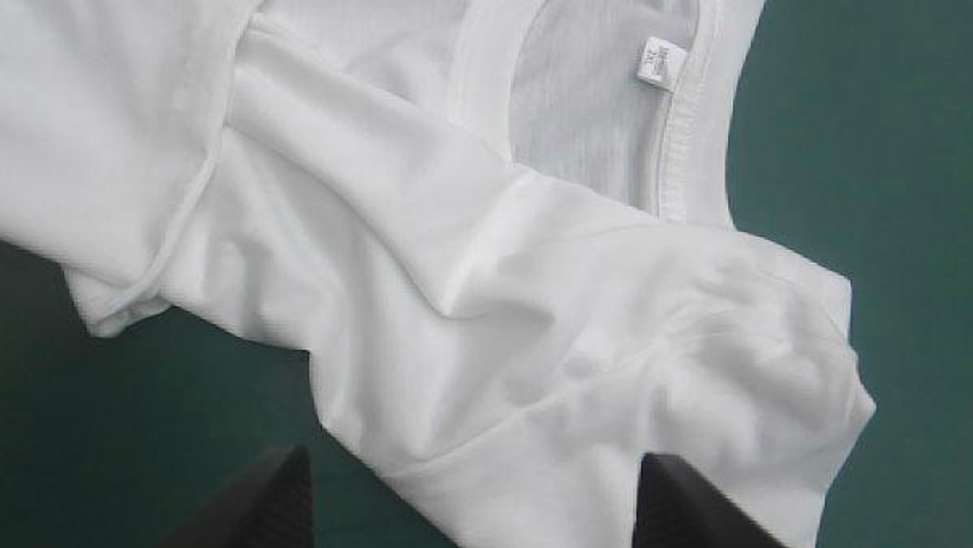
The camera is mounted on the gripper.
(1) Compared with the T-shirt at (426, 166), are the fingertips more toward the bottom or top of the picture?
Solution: Bottom
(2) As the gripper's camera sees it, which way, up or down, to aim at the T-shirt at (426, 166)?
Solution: Up
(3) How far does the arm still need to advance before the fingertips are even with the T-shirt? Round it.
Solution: Approx. 19 cm
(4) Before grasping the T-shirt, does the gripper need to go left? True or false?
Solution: True
